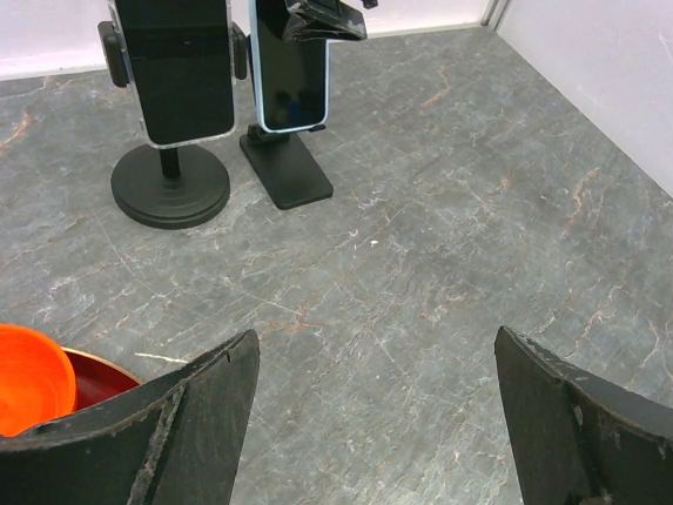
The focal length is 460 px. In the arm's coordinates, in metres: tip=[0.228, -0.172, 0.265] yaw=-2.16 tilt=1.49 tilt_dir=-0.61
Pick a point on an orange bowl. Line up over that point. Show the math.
Orange bowl: at (38, 378)
Where the gripper would land: (302, 493)
Gap right in the image ≈ -0.196 m
Gap up in the image ≈ 0.060 m
Image right, in the arm's axes = (cos(yaw), sin(yaw)) = (cos(-2.16), sin(-2.16)) = (-0.556, -0.831)
Image up, in the arm's axes = (-sin(yaw), cos(yaw)) = (0.831, -0.556)
Move = gap right · image right + gap up · image up = -0.196 · (-0.556, -0.831) + 0.060 · (0.831, -0.556) = (0.159, 0.130) m
New position = tip + move = (0.228, -0.172) + (0.159, 0.130) = (0.387, -0.042) m
Distance to move = √(0.159² + 0.130²) = 0.205 m
Lined up to begin with (within 0.02 m)? 0.205 ≥ 0.02, so no
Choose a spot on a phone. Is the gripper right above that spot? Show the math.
Phone: at (176, 40)
Where the gripper would land: (302, 493)
Gap right in the image ≈ -0.129 m
Gap up in the image ≈ 0.245 m
Image right, in the arm's axes = (cos(yaw), sin(yaw)) = (cos(-2.16), sin(-2.16)) = (-0.556, -0.831)
Image up, in the arm's axes = (-sin(yaw), cos(yaw)) = (0.831, -0.556)
Move = gap right · image right + gap up · image up = -0.129 · (-0.556, -0.831) + 0.245 · (0.831, -0.556) = (0.275, -0.029) m
New position = tip + move = (0.228, -0.172) + (0.275, -0.029) = (0.503, -0.201) m
Distance to move = √(0.275² + (-0.029)²) = 0.277 m
Lined up (within 0.02 m)? 0.277 ≥ 0.02, so no
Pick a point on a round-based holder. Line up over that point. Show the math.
Round-based holder: at (160, 193)
Where the gripper would land: (302, 493)
Gap right in the image ≈ -0.167 m
Gap up in the image ≈ 0.261 m
Image right, in the arm's axes = (cos(yaw), sin(yaw)) = (cos(-2.16), sin(-2.16)) = (-0.556, -0.831)
Image up, in the arm's axes = (-sin(yaw), cos(yaw)) = (0.831, -0.556)
Move = gap right · image right + gap up · image up = -0.167 · (-0.556, -0.831) + 0.261 · (0.831, -0.556) = (0.310, -0.006) m
New position = tip + move = (0.228, -0.172) + (0.310, -0.006) = (0.538, -0.178) m
Distance to move = √(0.310² + (-0.006)²) = 0.310 m
Lined up to begin with (within 0.02 m)? 0.310 ≥ 0.02, so no
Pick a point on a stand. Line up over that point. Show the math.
Stand: at (290, 175)
Where the gripper would land: (302, 493)
Gap right in the image ≈ -0.047 m
Gap up in the image ≈ 0.327 m
Image right, in the arm's axes = (cos(yaw), sin(yaw)) = (cos(-2.16), sin(-2.16)) = (-0.556, -0.831)
Image up, in the arm's axes = (-sin(yaw), cos(yaw)) = (0.831, -0.556)
Move = gap right · image right + gap up · image up = -0.047 · (-0.556, -0.831) + 0.327 · (0.831, -0.556) = (0.298, -0.143) m
New position = tip + move = (0.228, -0.172) + (0.298, -0.143) = (0.526, -0.315) m
Distance to move = √(0.298² + (-0.143)²) = 0.331 m
Lined up to begin with (within 0.02 m)? 0.331 ≥ 0.02, so no
